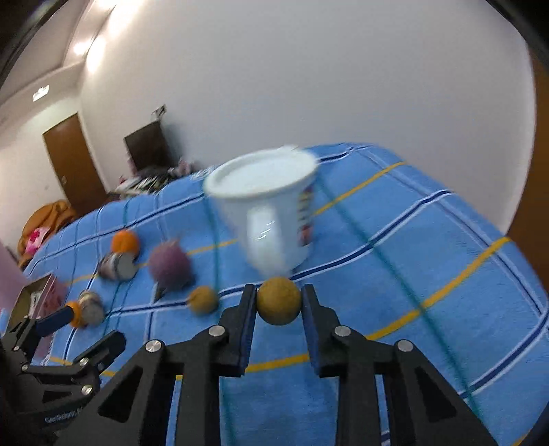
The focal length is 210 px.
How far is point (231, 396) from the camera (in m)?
0.114
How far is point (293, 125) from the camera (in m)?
1.025
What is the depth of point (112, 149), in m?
2.191
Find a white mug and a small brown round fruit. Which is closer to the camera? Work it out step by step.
White mug: at (268, 212), depth ≈ 14.8 cm
Small brown round fruit: at (279, 307), depth ≈ 10.9 cm
Compare the depths: 10.9 < 14.8
Closer to the camera: small brown round fruit
